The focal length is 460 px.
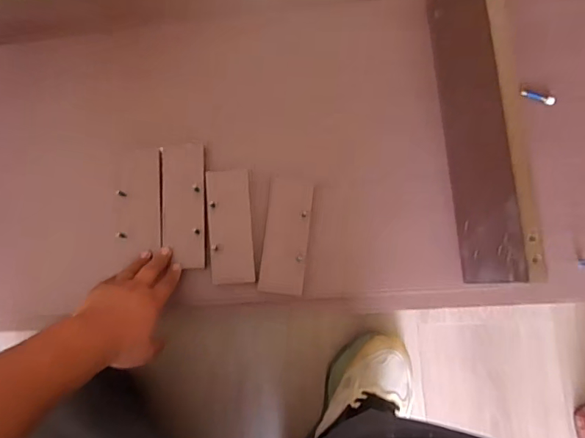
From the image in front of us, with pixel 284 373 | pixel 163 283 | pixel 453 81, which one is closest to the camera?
pixel 163 283

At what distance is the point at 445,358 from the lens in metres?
0.74

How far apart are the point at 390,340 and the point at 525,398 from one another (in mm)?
235

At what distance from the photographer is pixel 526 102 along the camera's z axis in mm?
739

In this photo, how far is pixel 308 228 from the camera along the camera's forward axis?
0.65m

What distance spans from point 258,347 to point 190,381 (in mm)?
122

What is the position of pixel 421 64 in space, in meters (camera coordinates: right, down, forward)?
(0.199, -0.247, 0.776)

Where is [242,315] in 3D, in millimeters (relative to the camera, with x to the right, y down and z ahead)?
(-86, 160, 744)

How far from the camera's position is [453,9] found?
0.66 meters

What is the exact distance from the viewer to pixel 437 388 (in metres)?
0.73

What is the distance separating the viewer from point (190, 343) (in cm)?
72.2

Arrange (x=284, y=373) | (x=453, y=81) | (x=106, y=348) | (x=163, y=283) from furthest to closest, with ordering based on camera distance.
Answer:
(x=284, y=373) > (x=453, y=81) > (x=163, y=283) > (x=106, y=348)

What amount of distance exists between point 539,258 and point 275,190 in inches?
12.62

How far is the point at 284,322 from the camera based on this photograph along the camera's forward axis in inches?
29.40

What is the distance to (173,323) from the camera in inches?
28.12

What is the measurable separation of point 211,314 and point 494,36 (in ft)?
1.77

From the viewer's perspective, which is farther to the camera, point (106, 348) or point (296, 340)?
point (296, 340)

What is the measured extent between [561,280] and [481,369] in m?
0.18

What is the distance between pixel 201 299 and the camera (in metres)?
0.64

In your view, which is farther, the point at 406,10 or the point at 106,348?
the point at 406,10

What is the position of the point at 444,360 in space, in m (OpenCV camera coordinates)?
(0.228, 0.221, 0.742)

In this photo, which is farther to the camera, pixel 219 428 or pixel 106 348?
pixel 219 428

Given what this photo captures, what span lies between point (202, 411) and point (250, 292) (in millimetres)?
235
